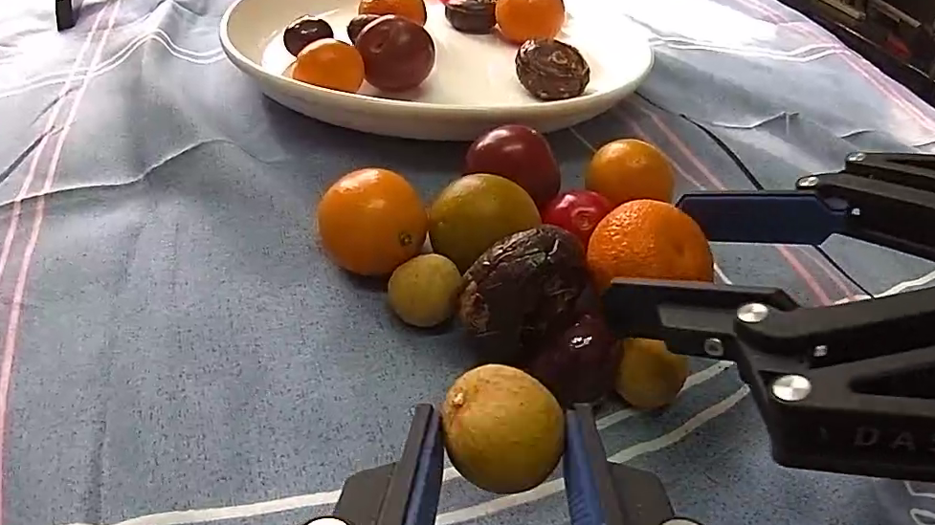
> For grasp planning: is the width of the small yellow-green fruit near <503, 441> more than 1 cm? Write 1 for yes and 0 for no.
1
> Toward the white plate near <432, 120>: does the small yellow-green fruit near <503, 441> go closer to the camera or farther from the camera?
farther
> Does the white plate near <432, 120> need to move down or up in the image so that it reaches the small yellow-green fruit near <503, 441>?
down
